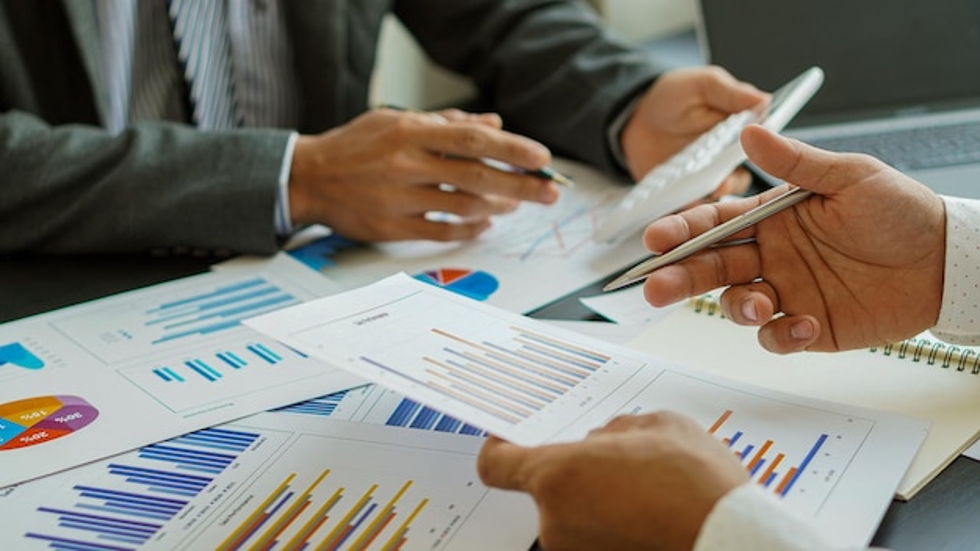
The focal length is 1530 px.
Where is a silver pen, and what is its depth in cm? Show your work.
Pixel: (709, 238)
Edge pixels: (603, 290), (811, 191)
Size in pixels = sqrt((811 - 603)**2 + (290 - 191)**2) = 230 px
True size ~ 12.0 cm
Distance = focal length * true size / size in pixels = 1530 * 12.0 / 230 = 79.8 cm
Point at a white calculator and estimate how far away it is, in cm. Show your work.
Pixel: (703, 162)
Edge pixels: (595, 240), (822, 74)
Size in pixels = sqrt((822 - 595)**2 + (240 - 74)**2) = 281 px
True size ~ 17.9 cm
Distance = focal length * true size / size in pixels = 1530 * 17.9 / 281 = 97.5 cm
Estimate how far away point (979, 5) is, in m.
1.173
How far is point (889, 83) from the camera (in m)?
1.142
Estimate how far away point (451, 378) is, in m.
0.731
